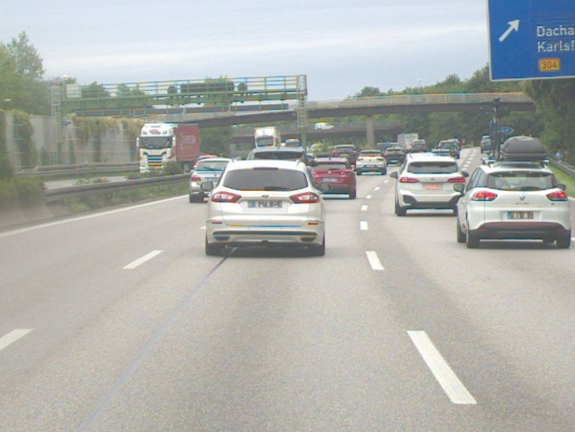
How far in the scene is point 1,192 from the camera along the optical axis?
154 feet

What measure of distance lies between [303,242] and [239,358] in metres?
16.3

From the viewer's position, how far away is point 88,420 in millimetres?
13508

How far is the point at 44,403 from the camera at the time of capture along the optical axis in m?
14.4

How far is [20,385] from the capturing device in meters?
15.5

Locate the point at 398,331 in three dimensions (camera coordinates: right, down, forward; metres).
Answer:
(0.97, 1.00, 20.45)

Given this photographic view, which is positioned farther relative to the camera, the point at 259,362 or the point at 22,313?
the point at 22,313

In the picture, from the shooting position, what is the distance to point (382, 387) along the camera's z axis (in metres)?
15.4

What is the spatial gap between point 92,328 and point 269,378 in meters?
4.76

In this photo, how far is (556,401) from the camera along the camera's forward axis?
14.7 meters

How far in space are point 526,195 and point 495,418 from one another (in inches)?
935

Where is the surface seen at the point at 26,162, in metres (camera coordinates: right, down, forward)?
(-5.91, -1.21, 53.09)

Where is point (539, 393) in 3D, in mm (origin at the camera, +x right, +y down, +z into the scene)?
(1640, 1145, 15293)

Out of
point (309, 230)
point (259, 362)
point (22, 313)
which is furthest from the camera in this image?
point (309, 230)

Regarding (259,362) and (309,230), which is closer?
(259,362)

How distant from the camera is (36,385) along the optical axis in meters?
15.4

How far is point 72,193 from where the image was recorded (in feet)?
188

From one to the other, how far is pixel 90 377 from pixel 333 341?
364 cm

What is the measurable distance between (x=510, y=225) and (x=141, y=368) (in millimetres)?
21043

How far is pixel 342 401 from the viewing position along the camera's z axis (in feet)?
48.2

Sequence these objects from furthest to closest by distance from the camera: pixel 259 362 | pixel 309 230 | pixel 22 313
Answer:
pixel 309 230 → pixel 22 313 → pixel 259 362

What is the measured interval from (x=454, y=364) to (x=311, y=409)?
319cm
